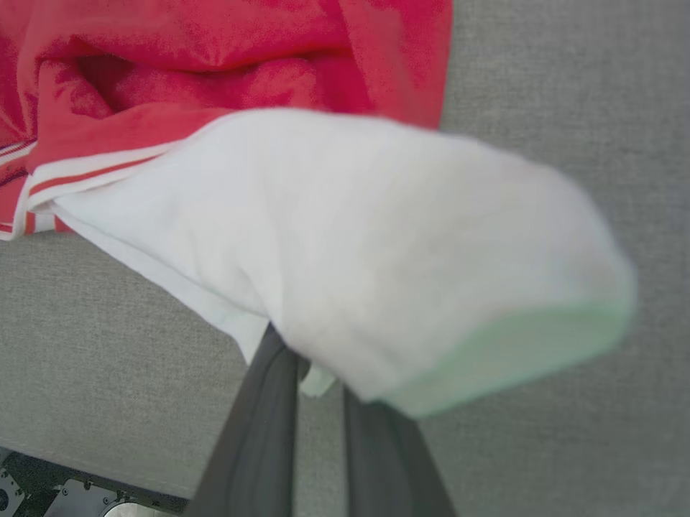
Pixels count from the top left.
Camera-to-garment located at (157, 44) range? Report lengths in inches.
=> 5.2
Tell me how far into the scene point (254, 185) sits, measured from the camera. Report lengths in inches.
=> 3.9
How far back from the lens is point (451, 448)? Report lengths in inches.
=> 5.7
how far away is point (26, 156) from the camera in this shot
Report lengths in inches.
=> 5.7
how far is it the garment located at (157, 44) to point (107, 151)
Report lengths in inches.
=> 2.0
